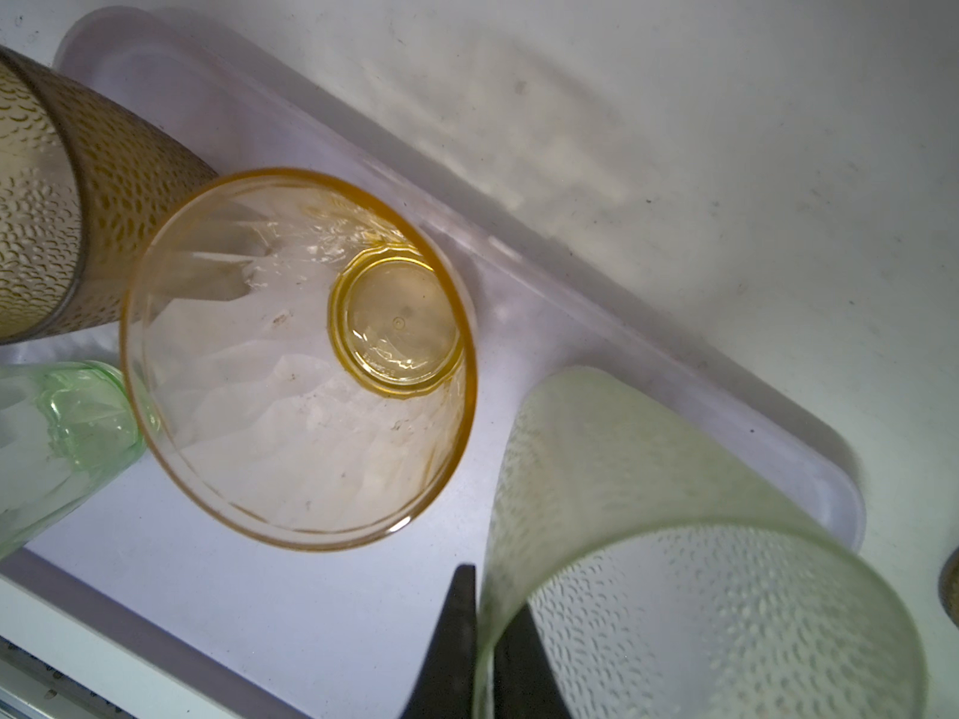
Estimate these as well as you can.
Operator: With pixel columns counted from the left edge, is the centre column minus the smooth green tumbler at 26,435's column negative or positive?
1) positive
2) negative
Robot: 1) positive
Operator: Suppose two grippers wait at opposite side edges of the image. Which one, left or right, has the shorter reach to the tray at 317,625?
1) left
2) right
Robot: 1) left
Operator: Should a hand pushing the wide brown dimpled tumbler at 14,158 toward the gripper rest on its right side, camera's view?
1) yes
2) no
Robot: 2) no
